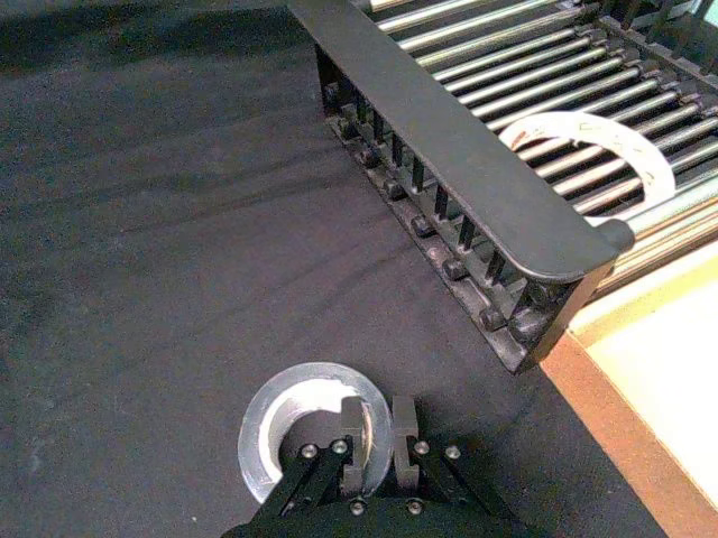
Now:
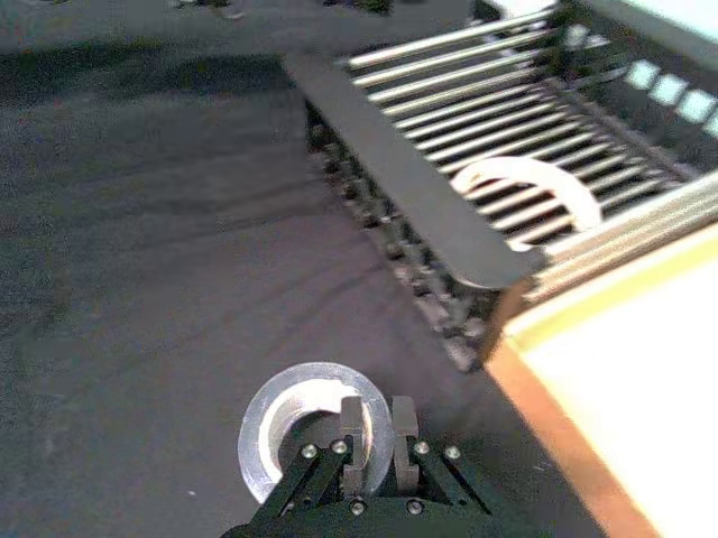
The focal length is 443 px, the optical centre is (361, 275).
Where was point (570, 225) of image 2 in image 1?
[636, 192]
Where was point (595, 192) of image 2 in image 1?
[665, 150]
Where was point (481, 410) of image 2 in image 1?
[534, 419]
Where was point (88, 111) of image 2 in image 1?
[81, 79]
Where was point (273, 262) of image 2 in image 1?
[284, 244]
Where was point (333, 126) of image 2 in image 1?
[349, 76]
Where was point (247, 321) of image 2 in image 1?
[255, 312]
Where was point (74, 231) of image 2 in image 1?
[65, 213]
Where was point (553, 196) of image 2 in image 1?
[616, 157]
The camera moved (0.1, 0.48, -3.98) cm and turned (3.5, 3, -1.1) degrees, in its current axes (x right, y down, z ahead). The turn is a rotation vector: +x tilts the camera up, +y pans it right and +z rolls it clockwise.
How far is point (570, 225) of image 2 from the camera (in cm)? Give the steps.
Match in image 1: (636, 192)
Lens distortion: small
With the camera's turn undone = (636, 192) rotated by (-3.5, -3, 1.1) degrees = (604, 227)
Shift in x = 604 - 570 = 34 px
Pixels from centre = 604 - 361 = 243 px
Depth = (focal length * move right - pixels from centre * move ahead) / shift = (443 * 0.1 - 243 * (-3.98)) / 34 = (44.3 - (-967.14)) / 34 = 1011.44 / 34 = 29.7 cm
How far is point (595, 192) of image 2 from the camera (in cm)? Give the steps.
Match in image 1: (665, 150)
Lens distortion: small
With the camera's turn undone = (665, 150) rotated by (-3.5, -3, 1.1) degrees = (630, 188)
Shift in x = 630 - 595 = 35 px
Pixels from centre = 630 - 361 = 269 px
Depth = (focal length * move right - pixels from centre * move ahead) / shift = (443 * 0.1 - 269 * (-3.98)) / 35 = (44.3 - (-1070.62)) / 35 = 1114.92 / 35 = 31.9 cm
